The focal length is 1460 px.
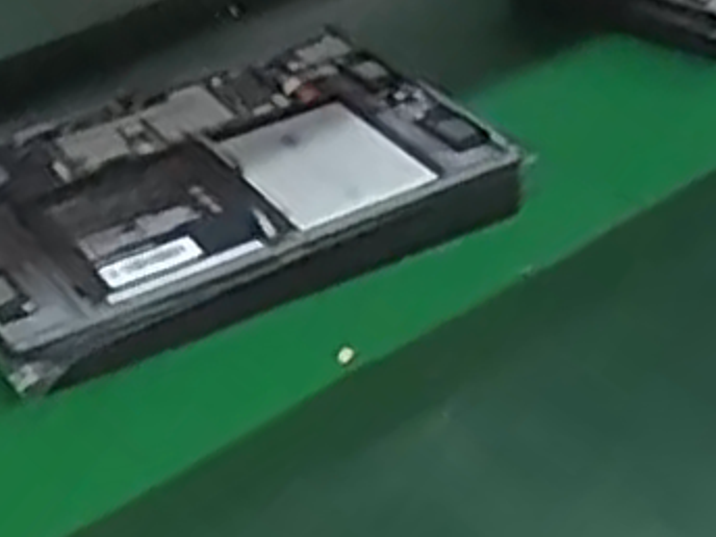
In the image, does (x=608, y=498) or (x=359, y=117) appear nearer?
(x=608, y=498)

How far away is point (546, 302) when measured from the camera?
607mm

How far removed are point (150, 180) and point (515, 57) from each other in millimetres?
269

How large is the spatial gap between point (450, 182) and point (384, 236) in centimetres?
4.1

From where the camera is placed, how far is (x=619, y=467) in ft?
1.801

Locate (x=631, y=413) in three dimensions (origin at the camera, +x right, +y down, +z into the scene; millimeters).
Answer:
(102, 54, 573)

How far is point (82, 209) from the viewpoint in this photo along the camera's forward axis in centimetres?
65.8

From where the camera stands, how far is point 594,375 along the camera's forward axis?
58.5cm

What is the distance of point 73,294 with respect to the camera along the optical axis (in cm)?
60.2

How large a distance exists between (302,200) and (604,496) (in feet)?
0.650

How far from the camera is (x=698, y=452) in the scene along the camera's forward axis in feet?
1.844

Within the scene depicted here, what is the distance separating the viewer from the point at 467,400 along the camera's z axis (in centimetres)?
56.2

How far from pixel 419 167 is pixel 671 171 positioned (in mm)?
173

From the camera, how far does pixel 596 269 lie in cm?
61.9

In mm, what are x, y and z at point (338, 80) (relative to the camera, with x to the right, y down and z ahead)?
(-11, -96, 742)

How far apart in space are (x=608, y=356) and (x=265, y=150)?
0.629ft

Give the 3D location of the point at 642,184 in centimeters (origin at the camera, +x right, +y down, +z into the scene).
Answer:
(14.8, -4.5, 78.8)

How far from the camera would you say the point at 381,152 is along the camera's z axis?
2.255 ft

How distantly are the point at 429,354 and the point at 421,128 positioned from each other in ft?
0.527
